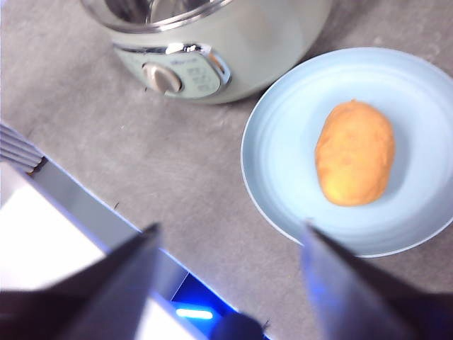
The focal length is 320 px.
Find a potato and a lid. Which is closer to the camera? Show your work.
Potato: pixel (354, 151), depth ≈ 24.7 cm
Lid: pixel (123, 15), depth ≈ 31.9 cm
Compare the depths: 24.7 < 31.9
Closer to the camera: potato
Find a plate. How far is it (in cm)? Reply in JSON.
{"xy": [406, 88], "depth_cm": 30.1}
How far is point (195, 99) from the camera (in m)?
0.338
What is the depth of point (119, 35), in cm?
28.5
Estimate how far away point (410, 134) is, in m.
0.288
